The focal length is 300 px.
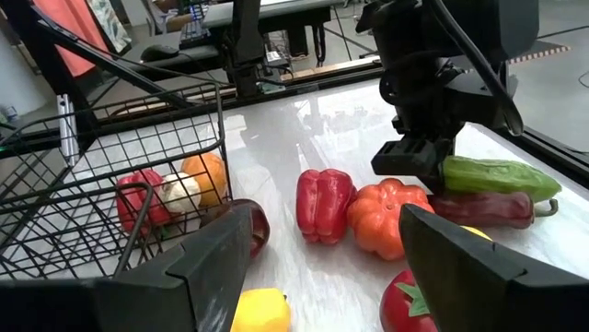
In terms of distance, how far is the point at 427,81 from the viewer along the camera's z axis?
29.2 cm

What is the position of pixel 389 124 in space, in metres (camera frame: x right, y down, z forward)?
(0.167, -0.082, 0.550)

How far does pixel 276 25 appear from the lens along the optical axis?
1.084m

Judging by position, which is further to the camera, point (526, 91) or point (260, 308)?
point (526, 91)

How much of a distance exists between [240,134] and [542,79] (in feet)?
10.759

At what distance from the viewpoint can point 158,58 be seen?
1.039 meters

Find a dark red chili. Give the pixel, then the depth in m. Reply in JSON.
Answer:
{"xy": [483, 209], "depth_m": 0.300}

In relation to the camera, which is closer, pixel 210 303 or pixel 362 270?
pixel 210 303

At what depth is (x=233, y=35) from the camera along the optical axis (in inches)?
24.08

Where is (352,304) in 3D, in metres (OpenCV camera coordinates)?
(0.049, 0.126, 0.277)

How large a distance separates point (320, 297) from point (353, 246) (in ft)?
0.230

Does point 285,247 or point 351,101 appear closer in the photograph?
point 285,247

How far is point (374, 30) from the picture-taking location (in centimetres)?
29.8

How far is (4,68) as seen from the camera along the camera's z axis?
11.378ft

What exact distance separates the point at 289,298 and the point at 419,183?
221 mm

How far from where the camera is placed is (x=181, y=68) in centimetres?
101.6

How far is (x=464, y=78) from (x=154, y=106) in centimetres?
70.1

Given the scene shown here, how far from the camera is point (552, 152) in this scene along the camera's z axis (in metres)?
0.391
